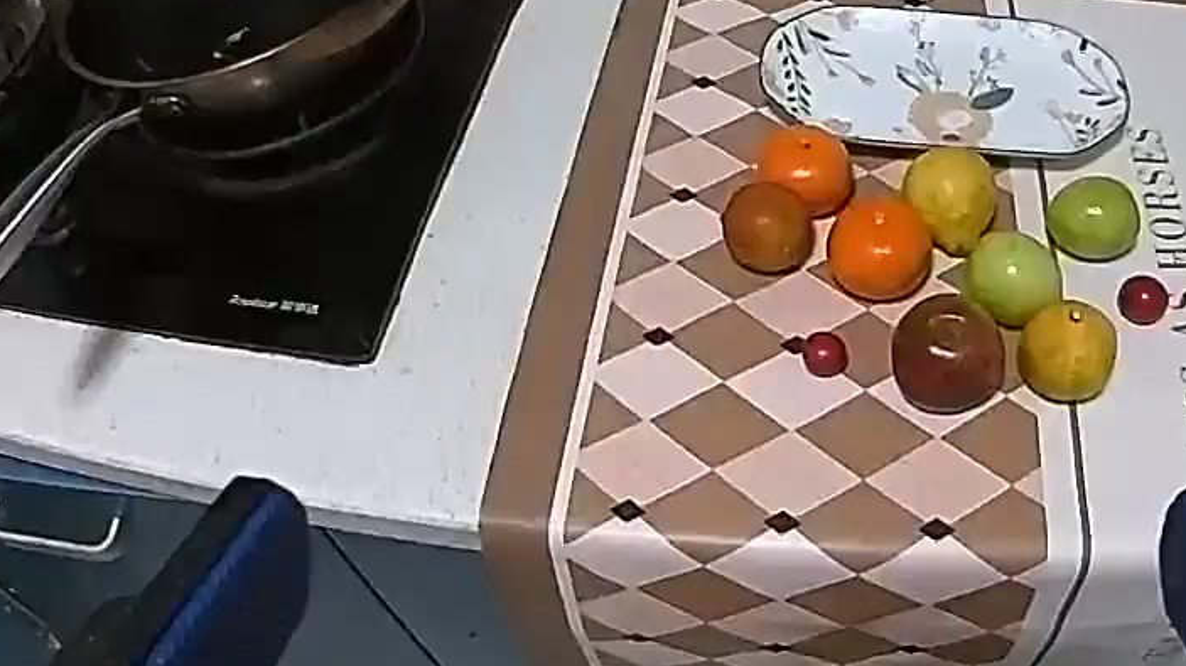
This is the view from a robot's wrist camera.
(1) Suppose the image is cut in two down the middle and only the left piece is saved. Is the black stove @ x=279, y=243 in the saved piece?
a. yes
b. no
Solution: a. yes
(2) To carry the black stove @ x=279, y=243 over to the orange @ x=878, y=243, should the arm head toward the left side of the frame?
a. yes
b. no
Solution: b. no
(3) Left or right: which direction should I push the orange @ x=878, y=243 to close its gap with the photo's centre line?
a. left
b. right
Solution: a. left
